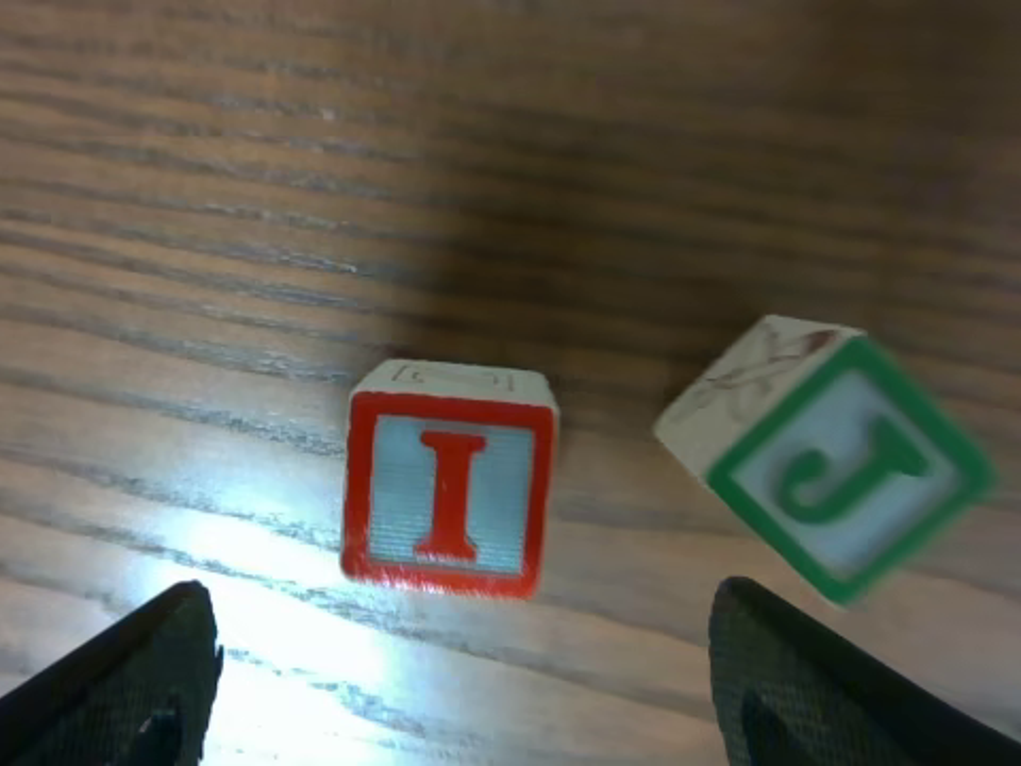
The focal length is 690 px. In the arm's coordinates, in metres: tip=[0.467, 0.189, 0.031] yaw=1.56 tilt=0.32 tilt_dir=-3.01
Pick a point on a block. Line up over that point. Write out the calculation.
Block: at (807, 428)
Where the gripper would land: (454, 612)
Offset right in the image: about 0.050 m
Offset up in the image: about 0.029 m
Image right, in the arm's axes = (cos(yaw), sin(yaw)) = (cos(1.56), sin(1.56)) = (0.011, 1.000)
Image up, in the arm's axes = (-sin(yaw), cos(yaw)) = (-1.000, 0.011)
Move = offset right * image right + offset up * image up = 0.050 * (0.011, 1.000) + 0.029 * (-1.000, 0.011) = (-0.028, 0.050) m
New position = tip + move = (0.467, 0.189) + (-0.028, 0.050) = (0.439, 0.239) m
Distance to move = sqrt((-0.028)^2 + 0.050^2) = 0.057 m
Lined up before moving (within 0.02 m)? 0.057 >= 0.02, so no
